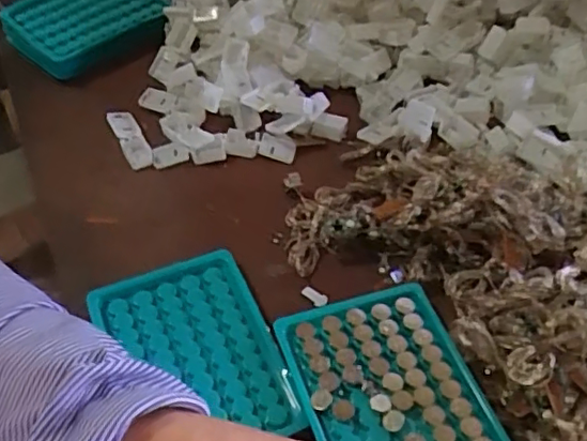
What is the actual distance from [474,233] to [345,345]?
0.12 m

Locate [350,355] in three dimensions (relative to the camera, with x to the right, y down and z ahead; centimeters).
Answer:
(3.2, 7.7, 35.9)

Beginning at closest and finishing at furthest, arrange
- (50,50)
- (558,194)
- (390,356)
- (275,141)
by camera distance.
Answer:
(390,356)
(558,194)
(275,141)
(50,50)

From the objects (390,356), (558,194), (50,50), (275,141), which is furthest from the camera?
(50,50)

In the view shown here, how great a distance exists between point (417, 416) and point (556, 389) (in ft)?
0.23

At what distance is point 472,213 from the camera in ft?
1.38

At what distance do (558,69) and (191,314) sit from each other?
0.36m

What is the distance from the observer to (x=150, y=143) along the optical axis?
1.648ft

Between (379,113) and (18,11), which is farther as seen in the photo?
(18,11)

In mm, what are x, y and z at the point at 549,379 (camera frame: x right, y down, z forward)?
(132, 82, 329)

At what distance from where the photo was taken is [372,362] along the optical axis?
35.6cm

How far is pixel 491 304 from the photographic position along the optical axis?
1.235 ft

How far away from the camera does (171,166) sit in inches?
19.21

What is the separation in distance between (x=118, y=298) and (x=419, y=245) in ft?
0.65

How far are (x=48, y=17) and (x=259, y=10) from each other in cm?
20.4

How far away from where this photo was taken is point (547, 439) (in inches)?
12.49

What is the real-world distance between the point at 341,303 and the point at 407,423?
0.275ft

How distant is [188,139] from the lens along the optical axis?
0.49 metres

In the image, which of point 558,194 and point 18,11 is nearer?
point 558,194

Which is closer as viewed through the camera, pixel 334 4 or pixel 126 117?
pixel 126 117

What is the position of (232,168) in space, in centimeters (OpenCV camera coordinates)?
(-4.7, -4.0, 49.1)

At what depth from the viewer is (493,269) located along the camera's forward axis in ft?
1.30

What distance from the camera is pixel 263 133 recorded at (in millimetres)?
505
